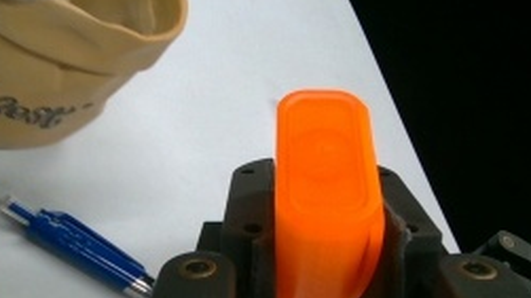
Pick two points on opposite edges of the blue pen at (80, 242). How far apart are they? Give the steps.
Real size ≈ 1.3 cm
Edges: (70, 260), (88, 229)
Size in pixels = √((88 − 70)² + (260 − 229)²) = 36 px
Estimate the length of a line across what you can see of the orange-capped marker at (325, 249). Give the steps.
Real size ≈ 2.0 cm
Edges: (276, 249), (379, 249)
Size in pixels = 379 − 276 = 103 px
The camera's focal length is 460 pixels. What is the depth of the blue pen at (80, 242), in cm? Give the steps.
Distance = focal length × real size ÷ size in pixels = 460 × 1.3 ÷ 36 = 16.6 cm
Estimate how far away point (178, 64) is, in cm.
27.7
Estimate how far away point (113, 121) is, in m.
0.219
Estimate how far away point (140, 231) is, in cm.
20.6
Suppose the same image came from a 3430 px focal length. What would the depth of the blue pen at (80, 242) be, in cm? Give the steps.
Distance = focal length × real size ÷ size in pixels = 3430 × 1.3 ÷ 36 = 123.9 cm
